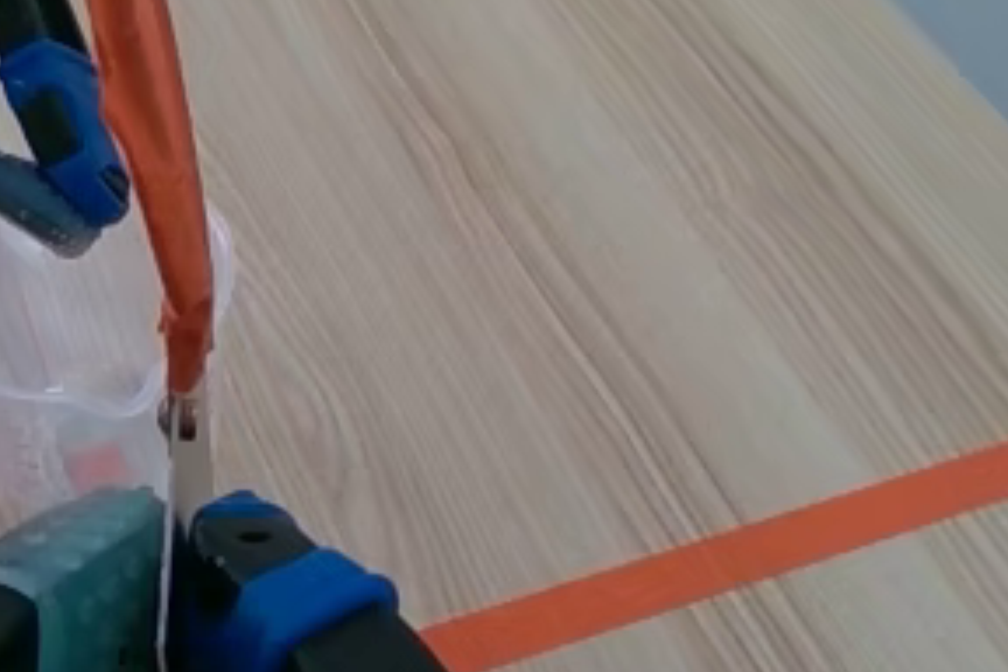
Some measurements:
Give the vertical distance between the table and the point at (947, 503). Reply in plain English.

It's 0.0 cm up.

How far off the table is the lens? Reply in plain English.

It's 37.3 cm up.

